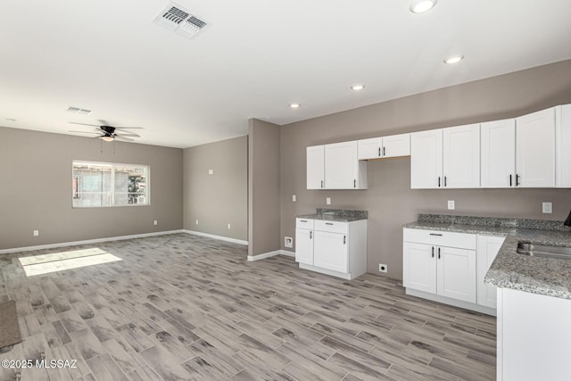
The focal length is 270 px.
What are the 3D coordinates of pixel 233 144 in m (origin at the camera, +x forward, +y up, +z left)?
(7.19, 1.22, 1.40)

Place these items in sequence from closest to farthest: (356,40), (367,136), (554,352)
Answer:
(554,352)
(356,40)
(367,136)

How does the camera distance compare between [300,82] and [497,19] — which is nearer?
[497,19]

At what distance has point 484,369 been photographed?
200cm

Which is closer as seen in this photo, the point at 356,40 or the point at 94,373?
the point at 94,373

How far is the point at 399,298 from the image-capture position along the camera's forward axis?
334 cm

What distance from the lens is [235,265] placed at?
192 inches

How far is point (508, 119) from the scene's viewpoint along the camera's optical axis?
9.87 ft

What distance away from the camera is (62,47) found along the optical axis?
8.57ft

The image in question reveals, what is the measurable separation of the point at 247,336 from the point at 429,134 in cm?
317

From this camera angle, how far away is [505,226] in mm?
3150

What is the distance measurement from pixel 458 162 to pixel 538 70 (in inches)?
50.9

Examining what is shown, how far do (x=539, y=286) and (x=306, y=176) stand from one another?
4.21 m

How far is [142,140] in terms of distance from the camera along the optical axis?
24.3 ft

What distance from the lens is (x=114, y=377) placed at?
1936 millimetres

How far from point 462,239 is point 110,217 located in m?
7.93

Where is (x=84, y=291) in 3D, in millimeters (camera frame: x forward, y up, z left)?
(3602, -1350, 2695)

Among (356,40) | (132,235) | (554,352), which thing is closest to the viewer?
(554,352)

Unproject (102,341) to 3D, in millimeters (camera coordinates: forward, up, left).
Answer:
(2402, -1347, 1638)

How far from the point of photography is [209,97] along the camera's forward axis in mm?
4082

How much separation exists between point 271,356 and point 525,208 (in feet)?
10.5

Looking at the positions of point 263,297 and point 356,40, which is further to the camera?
point 263,297

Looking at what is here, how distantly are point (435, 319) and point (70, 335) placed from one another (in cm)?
357
